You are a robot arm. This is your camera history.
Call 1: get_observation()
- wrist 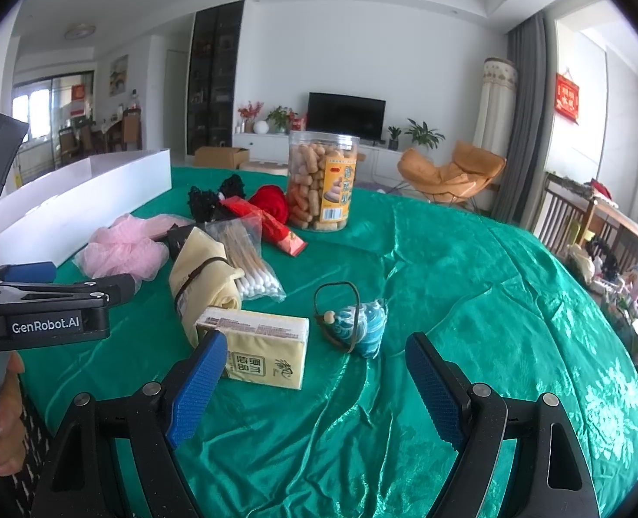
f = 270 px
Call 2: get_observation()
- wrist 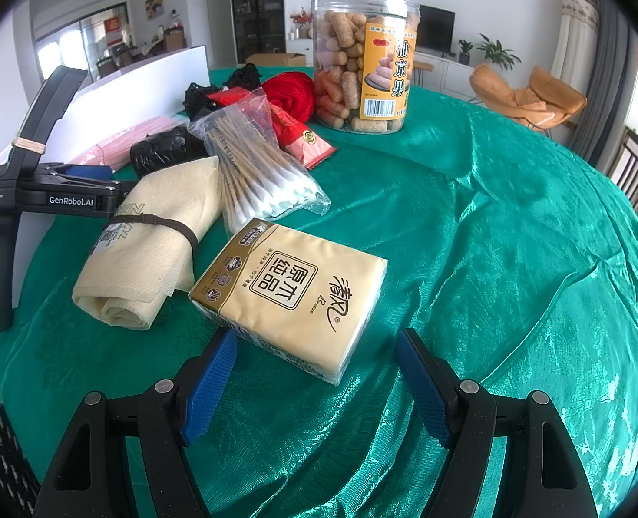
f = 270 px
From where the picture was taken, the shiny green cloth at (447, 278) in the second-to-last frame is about 0.33 m away.
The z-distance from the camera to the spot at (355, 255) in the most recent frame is 0.11 m.
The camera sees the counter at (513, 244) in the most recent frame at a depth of 0.16 m.
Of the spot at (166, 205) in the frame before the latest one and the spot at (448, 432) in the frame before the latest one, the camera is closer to the spot at (448, 432) in the frame before the latest one.
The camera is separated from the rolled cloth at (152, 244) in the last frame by 0.11 m.
